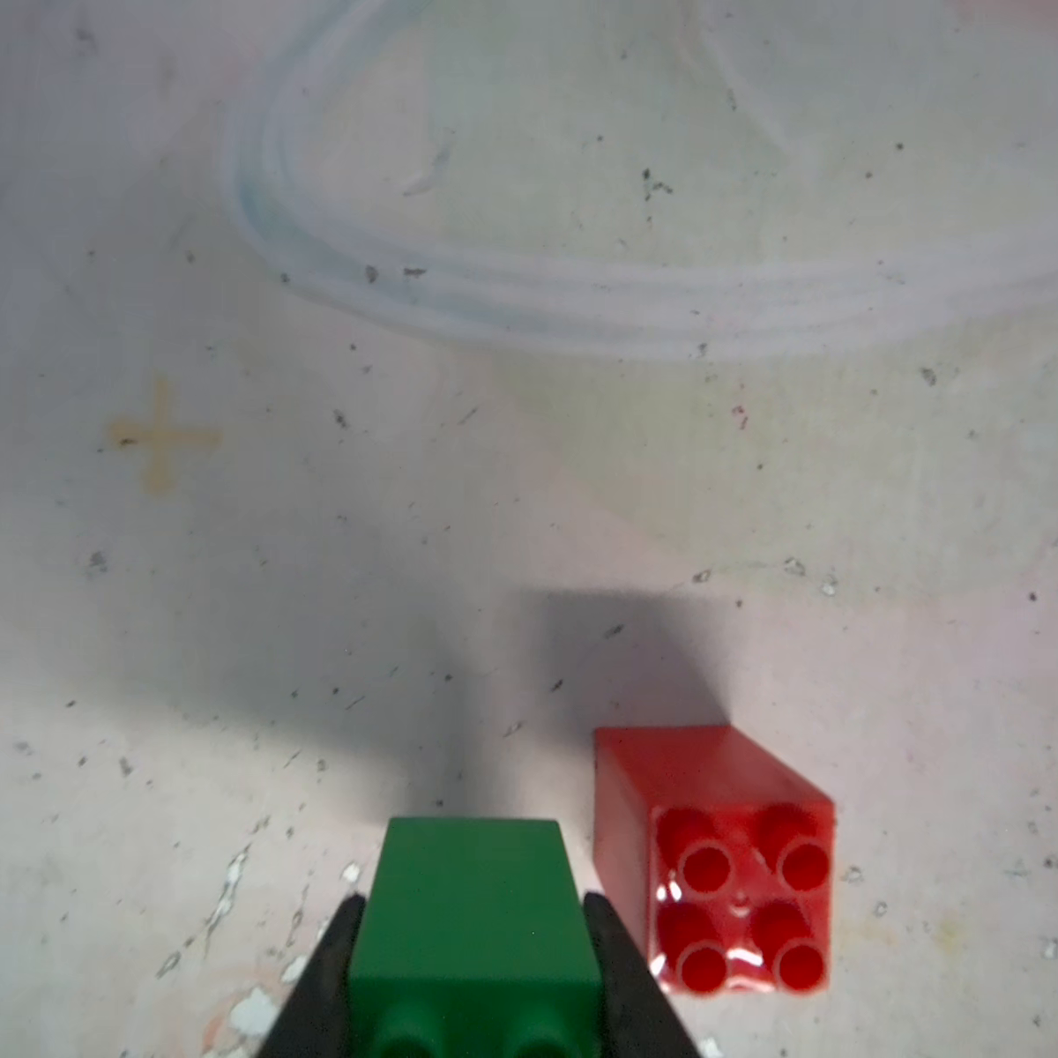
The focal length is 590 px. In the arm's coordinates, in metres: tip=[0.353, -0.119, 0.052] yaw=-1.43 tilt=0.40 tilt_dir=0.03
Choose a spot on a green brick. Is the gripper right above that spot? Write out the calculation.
Green brick: at (475, 915)
Spot straight below the gripper: (473, 902)
Error right in the image ≈ -0.001 m
Error up in the image ≈ 0.008 m, after correcting for the viewing angle (in raw pixels, the point is below the landing spot)
Image right, in the arm's axes = (cos(yaw), sin(yaw)) = (cos(-1.43), sin(-1.43)) = (0.140, -0.990)
Image up, in the arm's axes = (-sin(yaw), cos(yaw)) = (0.990, 0.140)
Move = error right × image right + error up × image up = -0.001 × (0.140, -0.990) + 0.008 × (0.990, 0.140) = (0.008, 0.002) m
Target = tip + move = (0.353, -0.119) + (0.008, 0.002) = (0.361, -0.117) m
Distance to move = √(0.008² + 0.002²) = 0.008 m
Lined up (within 0.02 m)? 0.008 < 0.02, so yes
